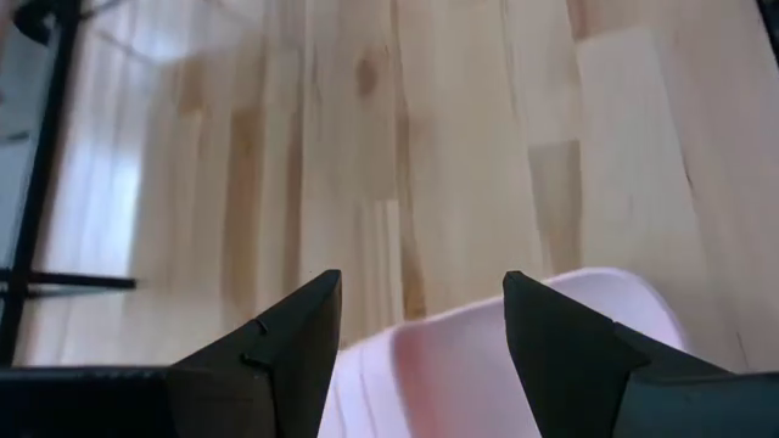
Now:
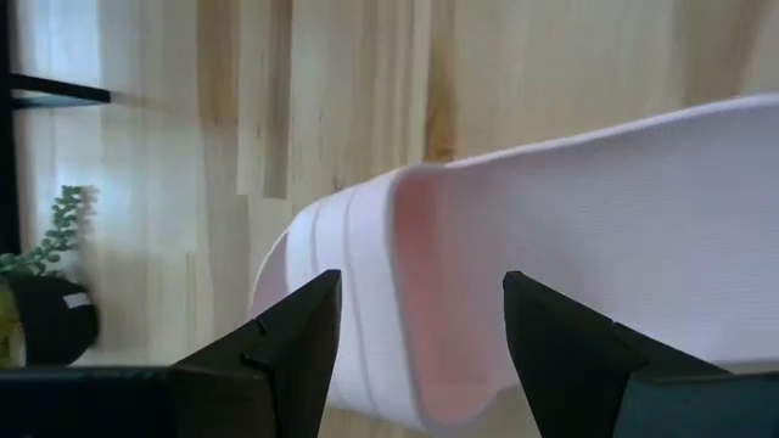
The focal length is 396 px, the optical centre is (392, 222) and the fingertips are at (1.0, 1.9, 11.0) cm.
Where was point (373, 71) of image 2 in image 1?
[362, 259]
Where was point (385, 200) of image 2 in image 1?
[390, 349]
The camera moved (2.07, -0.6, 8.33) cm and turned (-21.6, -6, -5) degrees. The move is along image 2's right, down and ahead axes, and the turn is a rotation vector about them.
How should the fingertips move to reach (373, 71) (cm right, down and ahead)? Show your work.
In image 1: (362, 259)
Lens distortion: small
Without the rotation = (362, 259) rotated by (21.6, 6, 5) degrees = (407, 106)
Parallax in y = 106 - 71 = 35 px
Pixels from centre = 106 - 222 = -116 px
Depth = (focal length * move down - pixels from centre * move ahead) / parallax = (396 * (-0.6) - (-116) * 8.33) / 35 = (-237.6 - (-966.28)) / 35 = 728.68 / 35 = 20.8 cm
Right of the camera = (x - centre x) * depth / focal length = (373 - 392) * 20.8 / 396 = -1.0 cm
Down from the camera = (y - centre y) * depth / focal length = (71 - 222) * 20.8 / 396 = -7.9 cm
From the fingertips = (right, down, depth) - fingertips = (-1.0, -7.9, 20.8) - (1.0, 1.9, 11.0) = (-2.0, -9.8, 9.8) cm
If I closed now, would that point be between the fingertips? no
